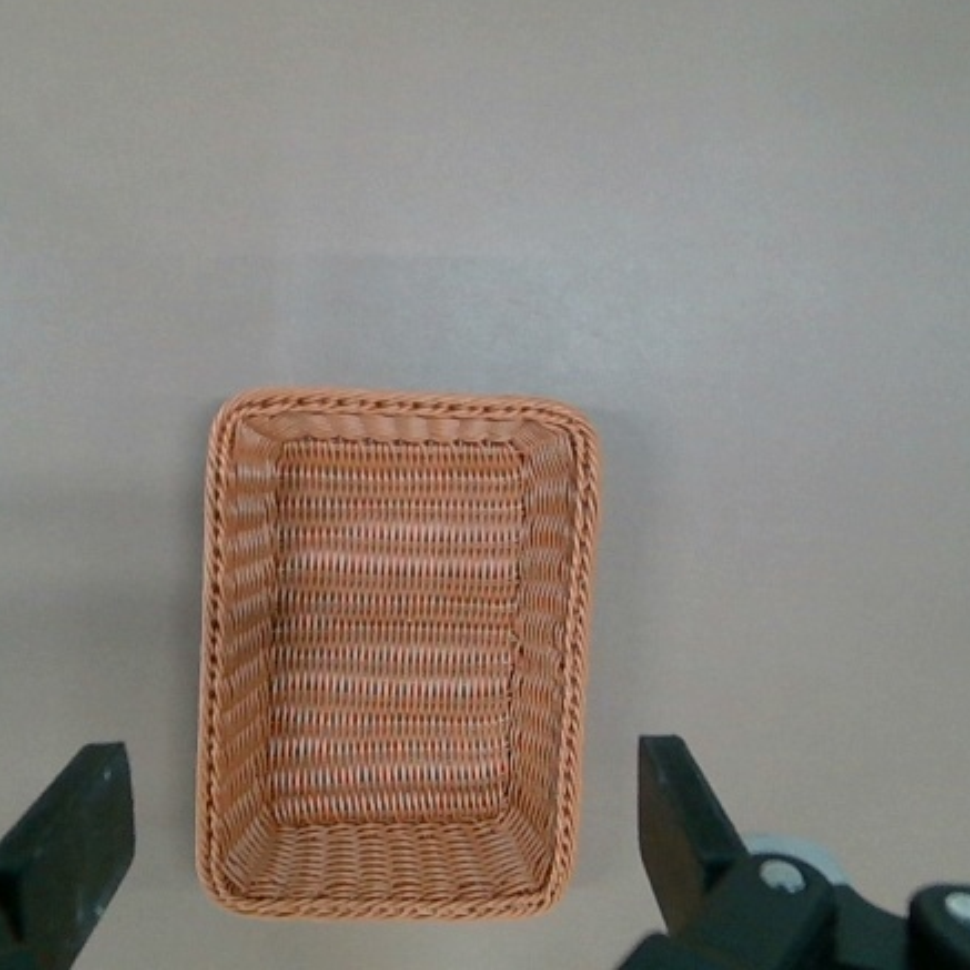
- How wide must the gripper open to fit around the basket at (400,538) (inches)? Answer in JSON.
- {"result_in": 9.6}
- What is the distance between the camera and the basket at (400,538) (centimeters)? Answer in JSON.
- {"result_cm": 59.8}
